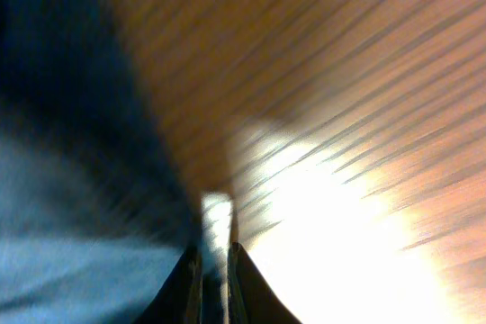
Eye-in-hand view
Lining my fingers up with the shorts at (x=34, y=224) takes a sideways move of 2.3 in left.
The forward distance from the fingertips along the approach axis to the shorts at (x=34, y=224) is 0.2 in.
